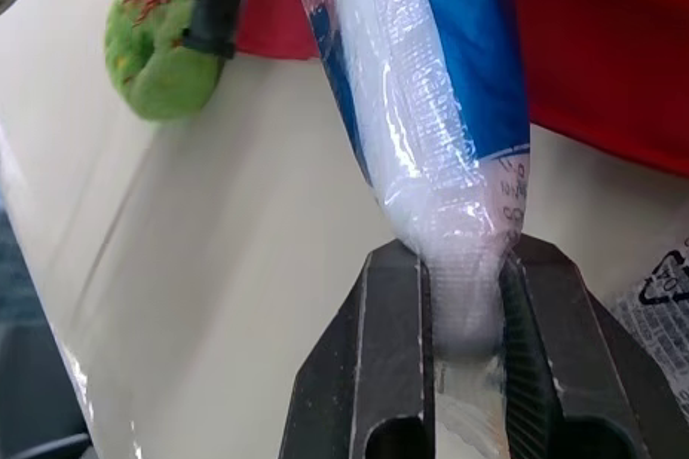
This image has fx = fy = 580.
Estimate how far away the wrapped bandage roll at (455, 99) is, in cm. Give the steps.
Actual size ~ 2.9 cm
Opposite edges: (347, 132), (525, 78)
Apparent size = sqrt((525 - 347)**2 + (132 - 78)**2) = 186 px
Distance from the camera = focal length * actual size / apparent size = 580 * 2.9 / 186 = 9.0 cm
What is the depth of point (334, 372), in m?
0.064
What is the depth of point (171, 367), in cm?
22.2
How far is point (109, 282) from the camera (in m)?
0.270
